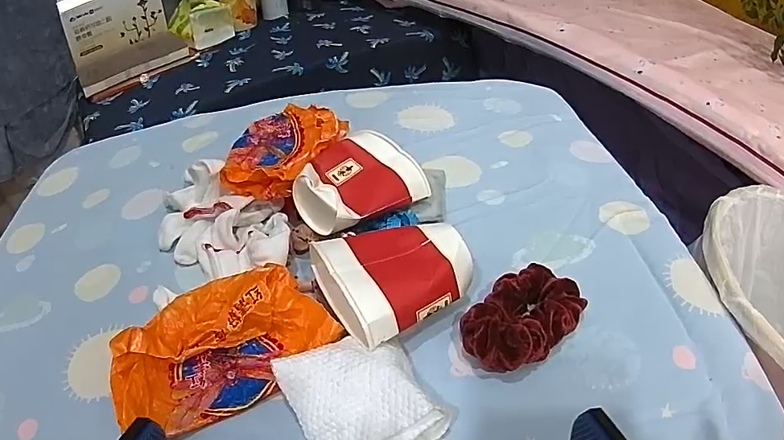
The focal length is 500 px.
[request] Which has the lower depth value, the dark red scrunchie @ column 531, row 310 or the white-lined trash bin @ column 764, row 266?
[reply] the dark red scrunchie
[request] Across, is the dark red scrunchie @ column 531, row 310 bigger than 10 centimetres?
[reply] no
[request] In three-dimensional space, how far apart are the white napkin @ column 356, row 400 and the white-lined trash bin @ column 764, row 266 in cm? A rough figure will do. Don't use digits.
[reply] forty-eight centimetres
